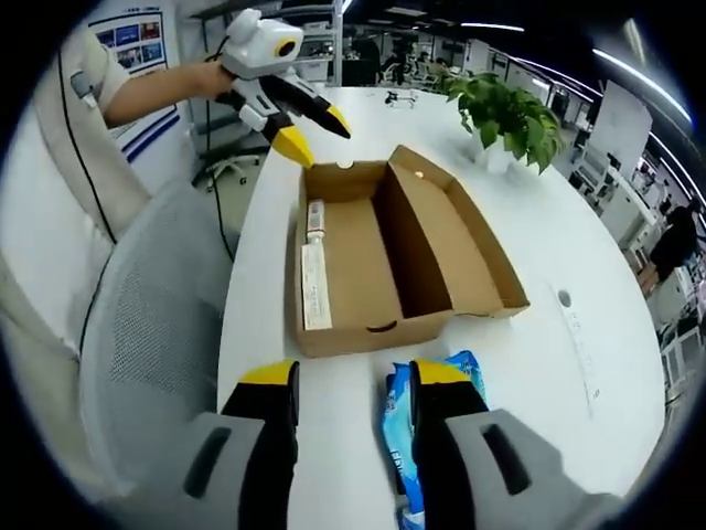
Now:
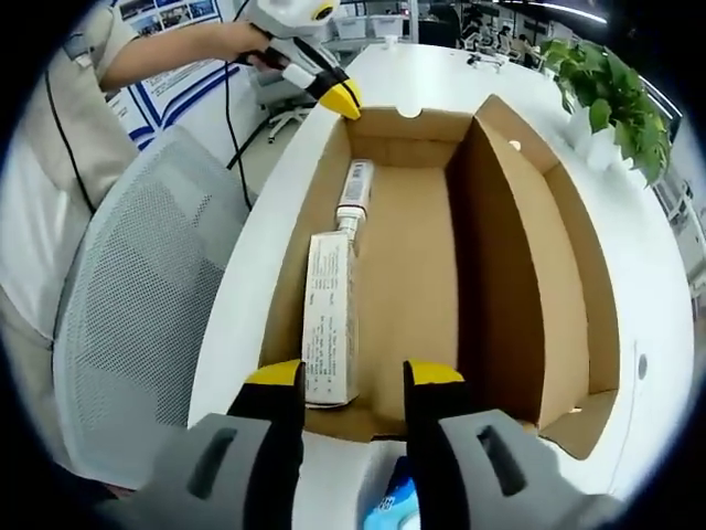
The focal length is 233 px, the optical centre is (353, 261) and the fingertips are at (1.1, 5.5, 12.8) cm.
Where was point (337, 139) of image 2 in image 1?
[301, 186]
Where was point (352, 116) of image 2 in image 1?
[307, 166]
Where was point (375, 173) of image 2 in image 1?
[325, 209]
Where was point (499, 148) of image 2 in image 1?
[406, 183]
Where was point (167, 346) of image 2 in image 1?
[182, 356]
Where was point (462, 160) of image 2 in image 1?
[383, 192]
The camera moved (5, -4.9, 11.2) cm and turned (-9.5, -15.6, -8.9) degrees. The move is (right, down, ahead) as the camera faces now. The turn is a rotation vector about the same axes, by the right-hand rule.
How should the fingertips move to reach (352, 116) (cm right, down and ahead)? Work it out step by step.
In image 1: (307, 166)
Lens distortion: too large to triangulate
Estimated depth ≈ 21.9 cm
Right of the camera ≈ -0.1 cm
Down from the camera ≈ -15.8 cm
From the fingertips = (right, down, depth) − fingertips = (-0.1, -15.8, 21.9) − (1.1, 5.5, 12.8) = (-1.2, -21.3, 9.1) cm
If I closed now, would that point be between the fingertips? no
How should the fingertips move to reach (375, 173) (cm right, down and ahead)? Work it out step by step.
In image 1: (325, 209)
Lens distortion: too large to triangulate
Estimated depth ≈ 28.2 cm
Right of the camera ≈ 2.8 cm
Down from the camera ≈ -11.1 cm
From the fingertips = (right, down, depth) − fingertips = (2.8, -11.1, 28.2) − (1.1, 5.5, 12.8) = (1.7, -16.6, 15.4) cm
If I closed now, would that point be between the fingertips? no
